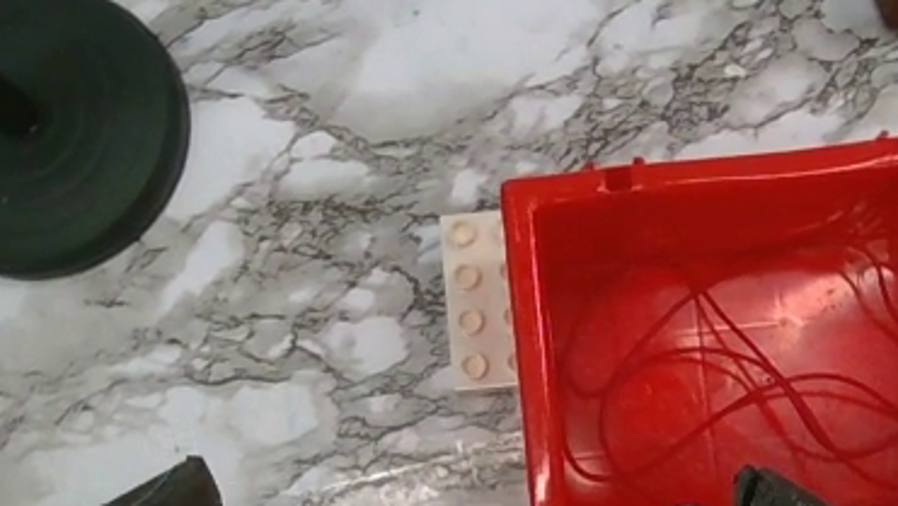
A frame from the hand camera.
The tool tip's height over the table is 19.7 cm.
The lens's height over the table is 34.8 cm.
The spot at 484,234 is 2.0 cm above the table.
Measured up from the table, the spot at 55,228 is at 1.5 cm.
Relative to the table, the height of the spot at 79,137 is 1.8 cm.
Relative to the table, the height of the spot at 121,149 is 1.6 cm.
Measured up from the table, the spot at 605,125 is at 0.0 cm.
